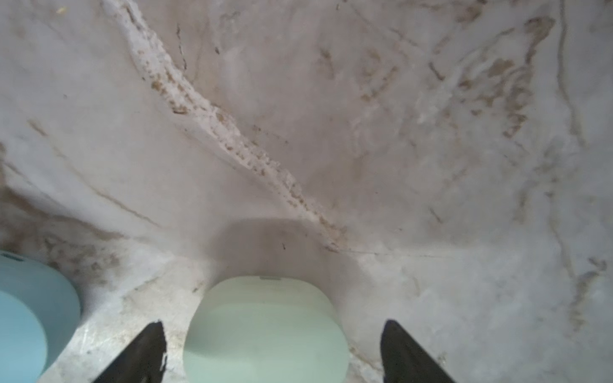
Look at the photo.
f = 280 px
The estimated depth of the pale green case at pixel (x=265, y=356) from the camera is 0.096 metres.
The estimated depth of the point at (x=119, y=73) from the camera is 0.097 metres.
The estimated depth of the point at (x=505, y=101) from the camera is 0.122 metres.
